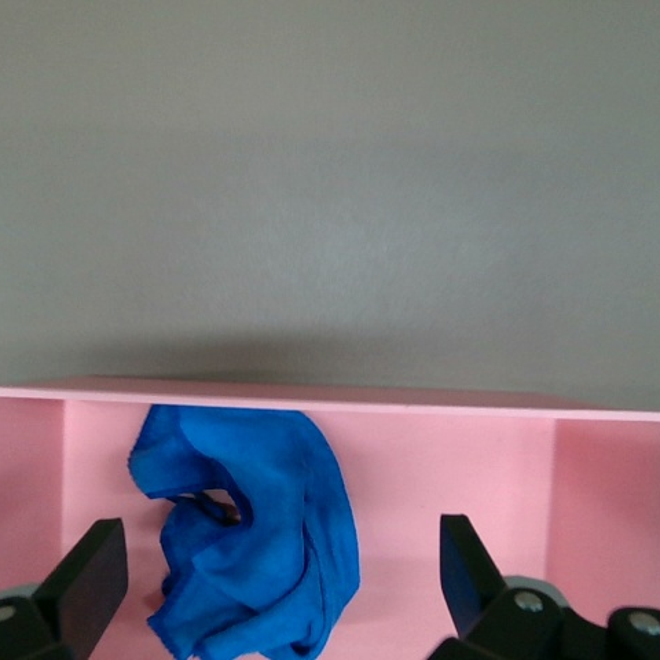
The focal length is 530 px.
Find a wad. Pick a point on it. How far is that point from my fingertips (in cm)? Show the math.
Where the fingertips would meet: at (283, 525), depth ≈ 16.4 cm
Wad: at (249, 543), depth ≈ 29.3 cm
Forward = object depth - fingertip depth = 29.3 - 16.4 = 12.9 cm
Right of the fingertips ≈ -2.7 cm
Down from the fingertips ≈ 5.7 cm
Distance = √(forward² + right² + down²) = √(12.9² + (-2.7)² + 5.7²) = 14.4 cm
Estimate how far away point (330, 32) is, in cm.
31.3
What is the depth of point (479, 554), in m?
0.123
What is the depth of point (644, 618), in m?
0.095
